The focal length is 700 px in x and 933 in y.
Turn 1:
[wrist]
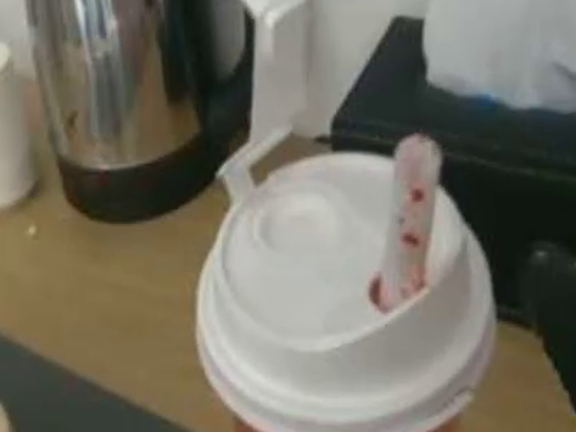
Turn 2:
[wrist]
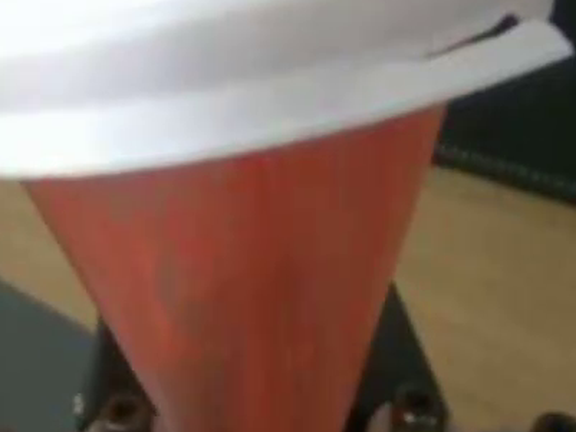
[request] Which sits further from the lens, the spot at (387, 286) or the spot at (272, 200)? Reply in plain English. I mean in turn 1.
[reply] The spot at (272, 200) is the farther one.
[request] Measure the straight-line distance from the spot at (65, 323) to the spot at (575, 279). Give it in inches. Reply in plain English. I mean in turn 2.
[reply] roughly 8.4 inches
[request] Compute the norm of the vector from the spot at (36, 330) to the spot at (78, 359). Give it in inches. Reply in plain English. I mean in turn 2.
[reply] Around 1.0 inches, point to point.
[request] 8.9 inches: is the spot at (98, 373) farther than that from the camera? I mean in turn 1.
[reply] yes
